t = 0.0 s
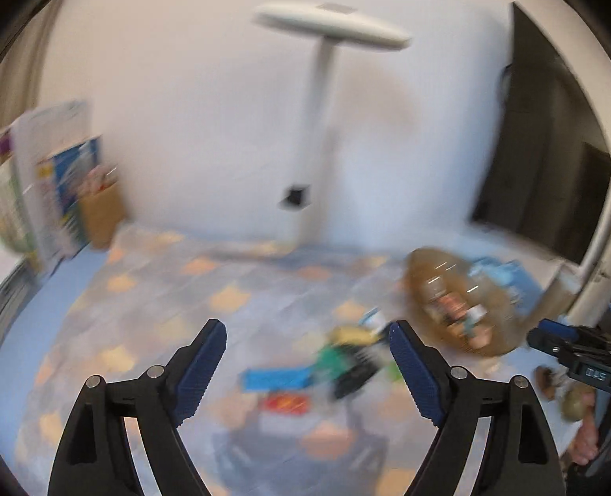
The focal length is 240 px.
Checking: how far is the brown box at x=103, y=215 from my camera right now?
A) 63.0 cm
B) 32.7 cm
B) 32.7 cm
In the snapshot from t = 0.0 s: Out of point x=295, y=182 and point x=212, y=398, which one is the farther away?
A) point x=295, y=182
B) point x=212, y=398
A) point x=295, y=182
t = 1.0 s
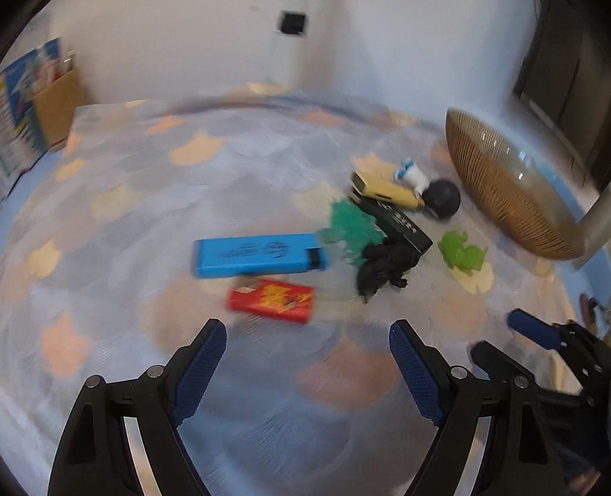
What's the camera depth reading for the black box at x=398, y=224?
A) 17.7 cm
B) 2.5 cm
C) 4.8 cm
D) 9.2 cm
A) 17.7 cm
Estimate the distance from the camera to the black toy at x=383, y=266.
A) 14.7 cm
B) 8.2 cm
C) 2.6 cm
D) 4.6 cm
A) 14.7 cm
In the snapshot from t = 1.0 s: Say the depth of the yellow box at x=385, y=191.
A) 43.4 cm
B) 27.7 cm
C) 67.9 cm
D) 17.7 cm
D) 17.7 cm
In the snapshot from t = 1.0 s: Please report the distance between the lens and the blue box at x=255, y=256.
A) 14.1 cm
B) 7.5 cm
A) 14.1 cm
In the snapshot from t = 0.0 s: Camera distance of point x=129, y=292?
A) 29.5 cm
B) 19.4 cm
A) 29.5 cm
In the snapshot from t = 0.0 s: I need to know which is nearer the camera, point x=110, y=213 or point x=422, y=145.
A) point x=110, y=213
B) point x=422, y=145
A) point x=110, y=213
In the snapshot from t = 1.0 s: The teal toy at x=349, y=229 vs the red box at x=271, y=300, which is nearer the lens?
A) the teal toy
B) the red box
B) the red box
